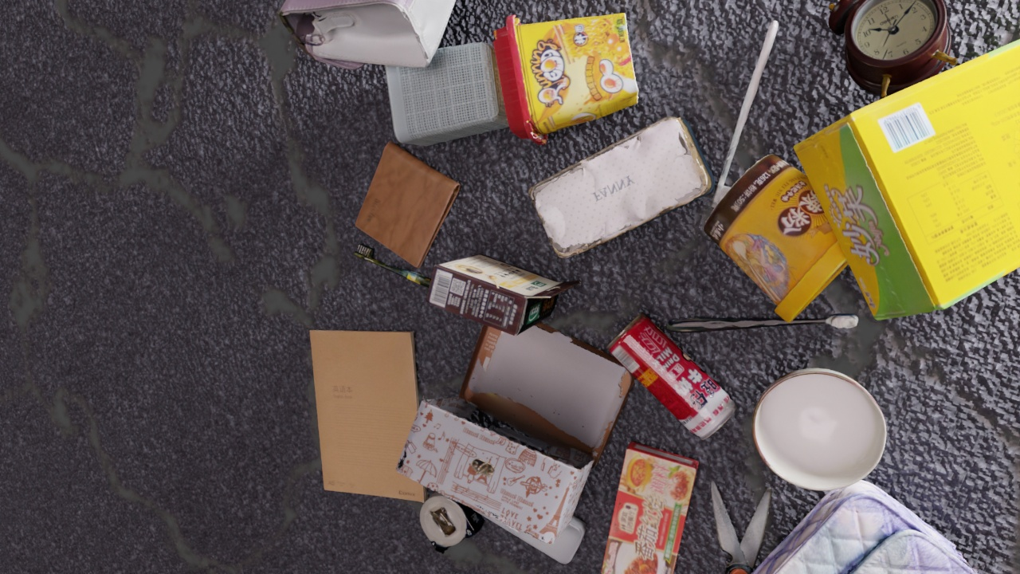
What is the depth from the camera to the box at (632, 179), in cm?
73.1
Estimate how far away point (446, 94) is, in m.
0.722
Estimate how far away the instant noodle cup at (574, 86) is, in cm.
71.4
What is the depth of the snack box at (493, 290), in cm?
76.1
